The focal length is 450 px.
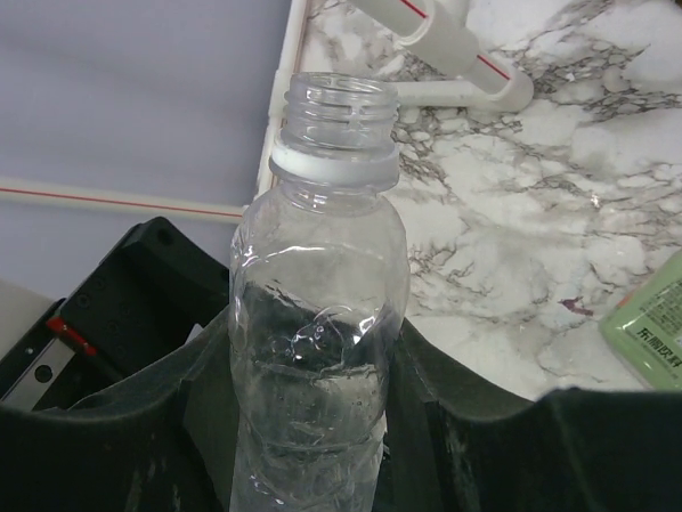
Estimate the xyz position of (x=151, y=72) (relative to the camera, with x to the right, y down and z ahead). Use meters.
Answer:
(-0.269, -0.260, 0.626)

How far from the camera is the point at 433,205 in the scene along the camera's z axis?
487 millimetres

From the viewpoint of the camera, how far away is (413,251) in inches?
19.78

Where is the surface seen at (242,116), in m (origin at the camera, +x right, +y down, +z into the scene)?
(-0.164, -0.231, 0.740)

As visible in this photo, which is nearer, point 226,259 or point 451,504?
point 451,504

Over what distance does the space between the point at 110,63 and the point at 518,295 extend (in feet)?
1.91

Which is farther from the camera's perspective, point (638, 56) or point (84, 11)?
point (84, 11)

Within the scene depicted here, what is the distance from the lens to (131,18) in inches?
23.35

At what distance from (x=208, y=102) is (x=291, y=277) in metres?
0.65

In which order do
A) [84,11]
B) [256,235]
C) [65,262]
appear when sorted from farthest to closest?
[65,262] → [84,11] → [256,235]

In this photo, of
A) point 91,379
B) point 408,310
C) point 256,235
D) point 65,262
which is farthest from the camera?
point 65,262

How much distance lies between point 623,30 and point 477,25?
14.2cm

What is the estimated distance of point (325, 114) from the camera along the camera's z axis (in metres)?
0.12

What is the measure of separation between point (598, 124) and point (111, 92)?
58.3cm

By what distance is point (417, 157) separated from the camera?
505mm

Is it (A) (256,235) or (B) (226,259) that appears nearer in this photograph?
(A) (256,235)

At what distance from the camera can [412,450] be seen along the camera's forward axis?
89 mm

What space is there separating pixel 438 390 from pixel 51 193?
1.741 feet

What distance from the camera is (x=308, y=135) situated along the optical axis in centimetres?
11.6

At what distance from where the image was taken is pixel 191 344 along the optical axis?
108 millimetres

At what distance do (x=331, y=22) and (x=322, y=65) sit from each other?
0.06 meters

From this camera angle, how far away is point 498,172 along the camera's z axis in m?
0.43

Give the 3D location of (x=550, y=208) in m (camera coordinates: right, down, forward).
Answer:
(0.186, -0.042, 0.397)
